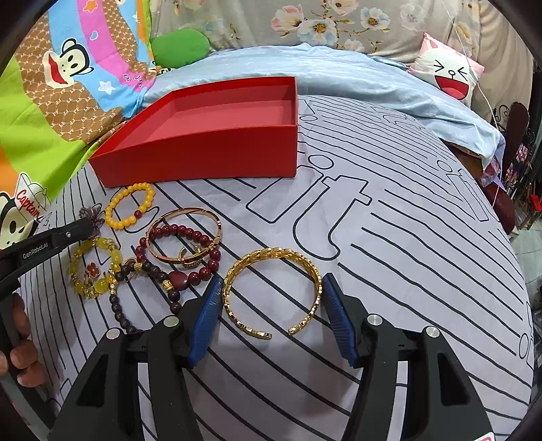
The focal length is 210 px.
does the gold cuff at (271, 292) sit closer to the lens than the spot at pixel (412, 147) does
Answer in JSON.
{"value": true}

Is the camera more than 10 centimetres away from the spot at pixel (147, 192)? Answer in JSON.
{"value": true}

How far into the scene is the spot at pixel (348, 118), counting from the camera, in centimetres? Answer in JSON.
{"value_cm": 27.1}

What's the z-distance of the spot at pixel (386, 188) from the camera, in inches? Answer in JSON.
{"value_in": 6.7}

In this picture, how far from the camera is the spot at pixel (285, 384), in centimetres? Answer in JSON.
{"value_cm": 8.8}

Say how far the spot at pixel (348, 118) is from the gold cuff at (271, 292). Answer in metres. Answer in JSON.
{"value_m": 0.278}

